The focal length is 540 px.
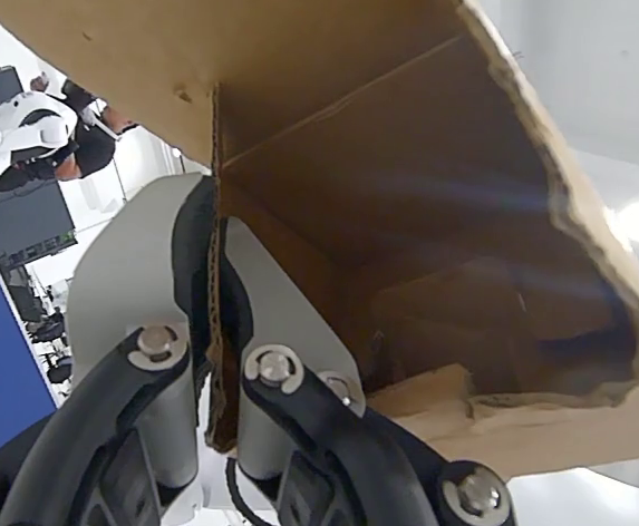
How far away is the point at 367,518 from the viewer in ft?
0.23

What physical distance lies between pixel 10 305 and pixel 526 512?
34.58 inches

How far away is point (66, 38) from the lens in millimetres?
119

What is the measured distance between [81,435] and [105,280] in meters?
0.03

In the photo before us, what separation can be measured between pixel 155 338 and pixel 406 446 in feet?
0.14

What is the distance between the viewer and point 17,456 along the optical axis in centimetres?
7.6

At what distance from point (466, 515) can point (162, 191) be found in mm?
86

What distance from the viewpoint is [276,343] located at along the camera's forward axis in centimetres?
9.5

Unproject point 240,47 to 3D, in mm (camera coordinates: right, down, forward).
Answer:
(-18, -52, 124)

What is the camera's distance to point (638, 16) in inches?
147.37

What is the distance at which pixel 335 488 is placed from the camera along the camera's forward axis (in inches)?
3.04

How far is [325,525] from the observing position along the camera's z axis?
0.264ft

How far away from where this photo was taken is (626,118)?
412.9 centimetres

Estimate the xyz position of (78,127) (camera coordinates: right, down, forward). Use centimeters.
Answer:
(-115.3, -65.4, 239.7)

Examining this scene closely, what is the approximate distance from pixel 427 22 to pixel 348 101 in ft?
0.09

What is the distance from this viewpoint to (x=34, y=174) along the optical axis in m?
2.40

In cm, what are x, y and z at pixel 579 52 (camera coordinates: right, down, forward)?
(187.7, -153.0, 412.6)
